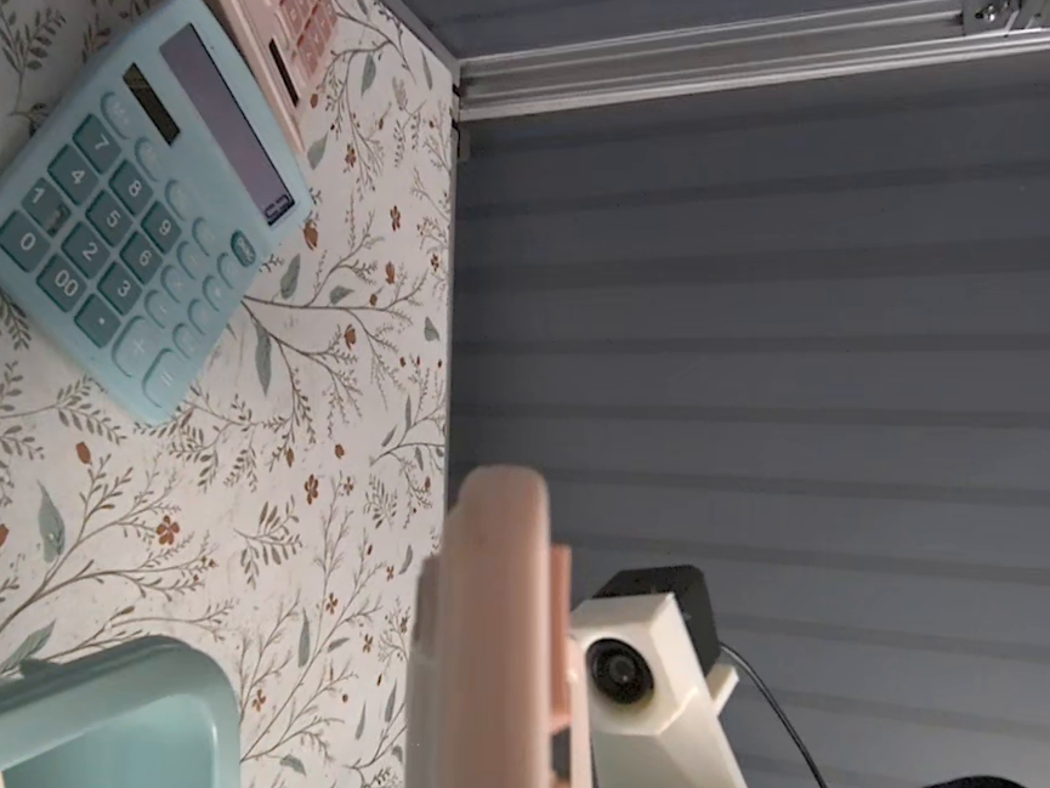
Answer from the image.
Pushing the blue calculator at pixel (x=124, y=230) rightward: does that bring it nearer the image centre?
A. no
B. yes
B
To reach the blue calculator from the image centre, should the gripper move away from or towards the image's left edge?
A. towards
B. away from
A
